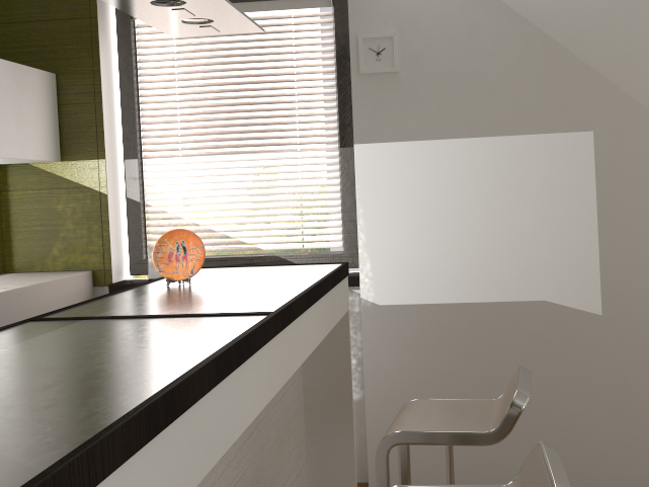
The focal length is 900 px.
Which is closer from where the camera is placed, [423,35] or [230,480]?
[230,480]

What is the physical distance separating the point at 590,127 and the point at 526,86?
342 millimetres

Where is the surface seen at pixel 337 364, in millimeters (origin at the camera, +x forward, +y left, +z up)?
(3714, -55, -501)

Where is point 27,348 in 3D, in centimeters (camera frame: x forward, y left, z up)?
(190, 62, -22)

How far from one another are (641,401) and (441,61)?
1.81 metres

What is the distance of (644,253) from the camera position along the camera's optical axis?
403 cm

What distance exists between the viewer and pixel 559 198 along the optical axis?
4066mm

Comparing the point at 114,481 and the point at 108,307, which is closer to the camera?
the point at 114,481

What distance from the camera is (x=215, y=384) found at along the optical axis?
1.66 metres

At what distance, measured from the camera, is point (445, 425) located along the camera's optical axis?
2.58 m

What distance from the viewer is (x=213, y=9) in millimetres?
2688

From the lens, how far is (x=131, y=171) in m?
4.63

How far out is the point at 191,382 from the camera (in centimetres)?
152

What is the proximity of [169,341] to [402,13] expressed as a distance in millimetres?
2638

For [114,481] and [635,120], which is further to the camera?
[635,120]

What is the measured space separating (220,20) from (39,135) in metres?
1.75

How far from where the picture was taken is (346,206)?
4.48 metres

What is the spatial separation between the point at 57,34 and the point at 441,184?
2037 mm

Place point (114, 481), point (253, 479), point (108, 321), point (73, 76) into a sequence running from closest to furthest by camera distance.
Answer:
1. point (114, 481)
2. point (108, 321)
3. point (253, 479)
4. point (73, 76)

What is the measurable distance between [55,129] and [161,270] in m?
1.68

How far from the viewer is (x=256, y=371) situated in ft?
6.61

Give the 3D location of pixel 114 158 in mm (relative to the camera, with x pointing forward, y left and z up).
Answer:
(4601, 1062, 432)

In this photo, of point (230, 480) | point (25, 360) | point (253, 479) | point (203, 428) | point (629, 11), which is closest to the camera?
point (203, 428)
